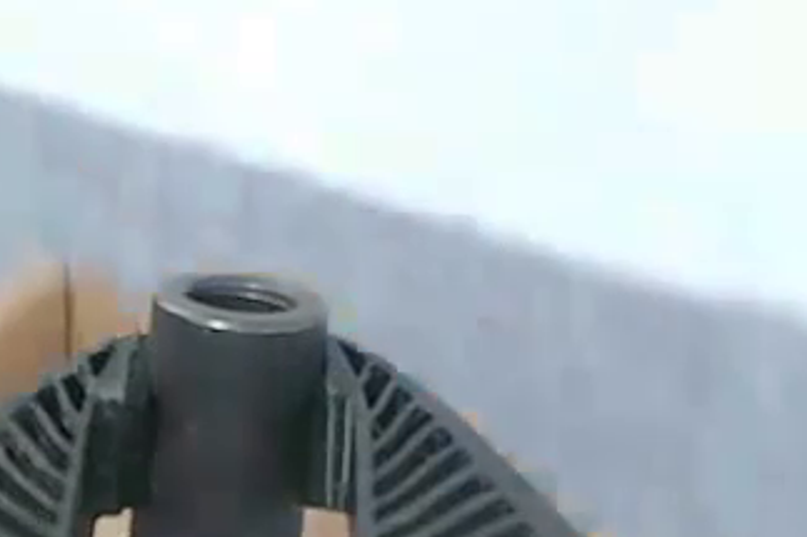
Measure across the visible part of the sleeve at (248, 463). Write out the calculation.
Physical size: about 1.8 cm
Endpoints: (150, 454), (317, 470)
Size in pixels = sqrt((317 - 150)^2 + (470 - 454)^2) = 168 px
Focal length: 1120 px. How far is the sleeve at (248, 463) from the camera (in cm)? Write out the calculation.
Distance from the camera = focal length * physical size / size in pixels = 1120 * 1.8 / 168 = 12.0 cm
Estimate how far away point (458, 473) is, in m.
0.098
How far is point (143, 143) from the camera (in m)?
0.395
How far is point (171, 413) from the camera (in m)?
0.116
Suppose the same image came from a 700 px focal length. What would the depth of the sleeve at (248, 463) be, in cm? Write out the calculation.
Distance from the camera = focal length * physical size / size in pixels = 700 * 1.8 / 168 = 7.5 cm
